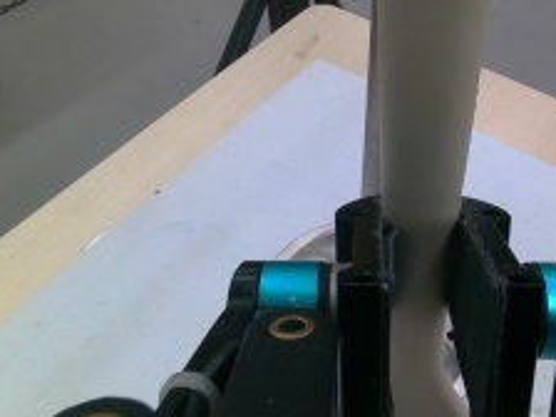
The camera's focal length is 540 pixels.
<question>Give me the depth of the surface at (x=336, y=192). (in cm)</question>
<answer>Looks like 39.5cm.</answer>
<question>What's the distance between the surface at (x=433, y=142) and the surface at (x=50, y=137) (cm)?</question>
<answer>Straight line: 142.2cm.</answer>
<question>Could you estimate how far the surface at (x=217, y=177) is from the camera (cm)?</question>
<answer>Around 41.2cm.</answer>
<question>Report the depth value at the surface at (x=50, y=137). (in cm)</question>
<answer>It's 138.2cm away.</answer>
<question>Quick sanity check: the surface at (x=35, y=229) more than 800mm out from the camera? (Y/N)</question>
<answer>N</answer>
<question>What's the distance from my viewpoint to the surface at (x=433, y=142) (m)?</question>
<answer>0.085m, roughly.</answer>
